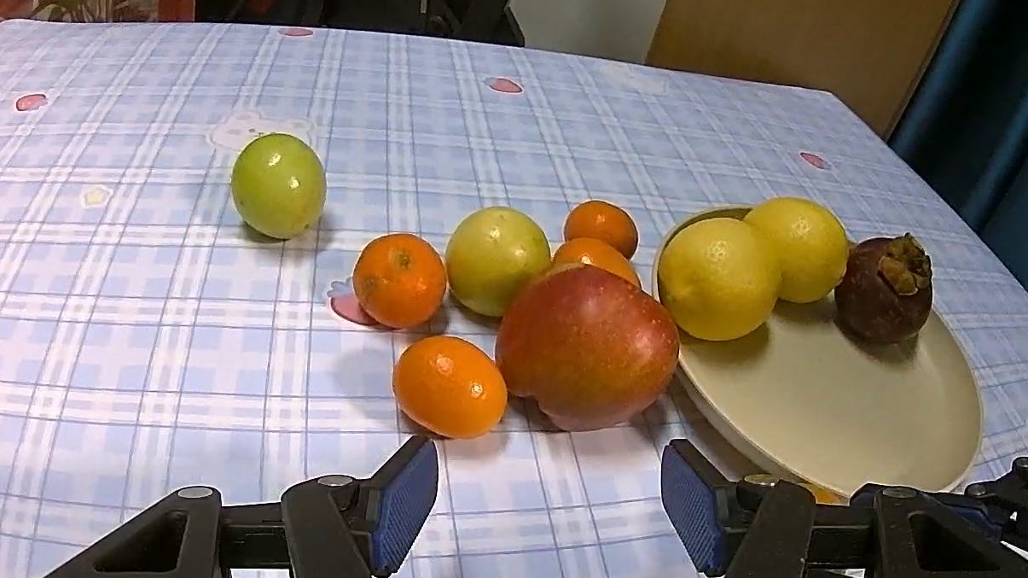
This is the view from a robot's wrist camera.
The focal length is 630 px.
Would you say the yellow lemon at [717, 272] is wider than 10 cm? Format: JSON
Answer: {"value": false}
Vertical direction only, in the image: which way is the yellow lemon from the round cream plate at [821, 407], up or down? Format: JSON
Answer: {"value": "up"}
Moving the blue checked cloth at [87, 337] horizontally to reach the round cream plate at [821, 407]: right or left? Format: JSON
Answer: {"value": "right"}
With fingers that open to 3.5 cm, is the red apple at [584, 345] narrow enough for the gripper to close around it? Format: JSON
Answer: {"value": false}
